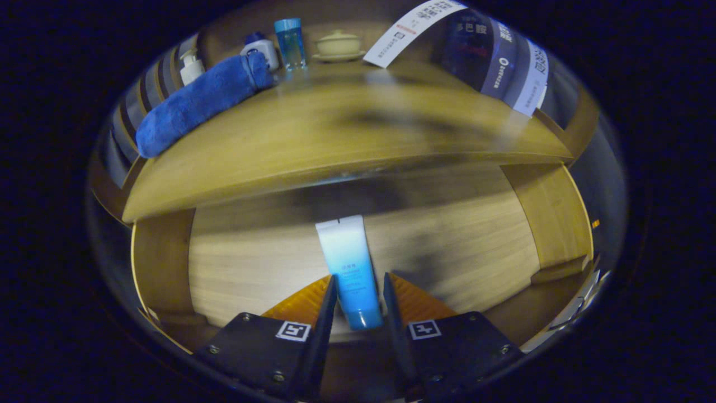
The range from the camera to pixel (x=456, y=209) is 19.7 cm.
In the real scene, the wooden countertop located at (x=335, y=140) and the open wooden drawer located at (x=251, y=263) are separated by 17.4 cm, point to point.
The open wooden drawer located at (x=251, y=263) has a depth from the camera of 16.9 cm.
The wooden countertop located at (x=335, y=140) has a depth from the camera of 9.2 cm.
From the lens, pixel (x=253, y=255) is about 17.3 cm away.
In this photo, of pixel (x=474, y=174) and pixel (x=251, y=227), the one closer to the camera is pixel (x=251, y=227).
In the depth comparison of pixel (x=241, y=137) and pixel (x=269, y=260), the closer one is pixel (x=241, y=137).
The distance between the camera and pixel (x=248, y=223) comes out to 19.0 cm.
